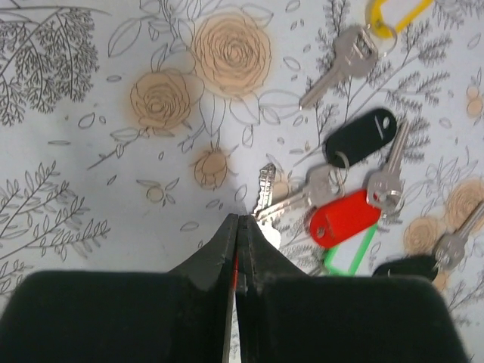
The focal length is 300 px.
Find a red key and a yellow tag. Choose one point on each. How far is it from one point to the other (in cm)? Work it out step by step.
Red key: at (349, 215), depth ≈ 16.3 cm
Yellow tag: at (380, 14), depth ≈ 15.3 cm
Difference in the image plane ≈ 10.8 cm
Depth difference = 16.3 - 15.3 = 1.0 cm
Straight-line distance = √(difference in the image plane² + depth difference²) = √(10.8² + 1.0²) = 10.8 cm
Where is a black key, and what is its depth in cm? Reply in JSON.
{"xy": [365, 135], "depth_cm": 16.2}
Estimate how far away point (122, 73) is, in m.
0.130
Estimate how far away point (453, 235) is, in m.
0.193
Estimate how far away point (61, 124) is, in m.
0.127
